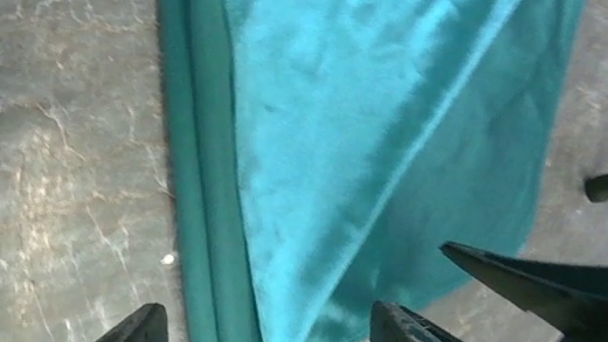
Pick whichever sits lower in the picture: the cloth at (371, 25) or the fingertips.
In the picture, the fingertips appear lower than the cloth at (371, 25).
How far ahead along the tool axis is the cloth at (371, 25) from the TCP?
Estimated 144 mm.
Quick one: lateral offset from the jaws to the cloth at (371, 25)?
44 mm to the right or so.
